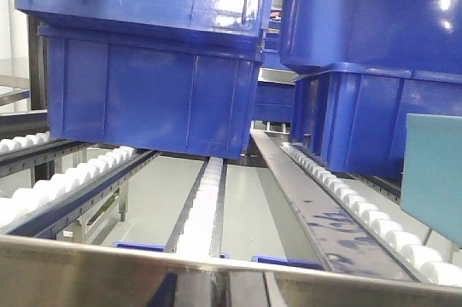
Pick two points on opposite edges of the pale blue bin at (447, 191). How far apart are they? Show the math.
Physical span ~ 11.5 cm
Opposite edges: (447, 116), (447, 237)
Span in pixels = 237 - 116 = 121 px
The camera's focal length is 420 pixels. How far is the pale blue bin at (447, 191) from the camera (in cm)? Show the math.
Distance = focal length * physical span / span in pixels = 420 * 11.5 / 121 = 39.9 cm
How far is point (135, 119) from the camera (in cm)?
70.0
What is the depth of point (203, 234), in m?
0.33
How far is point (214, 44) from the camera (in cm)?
65.0
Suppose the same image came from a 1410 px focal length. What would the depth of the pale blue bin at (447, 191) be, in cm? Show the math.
Distance = focal length * physical span / span in pixels = 1410 * 11.5 / 121 = 134.0 cm
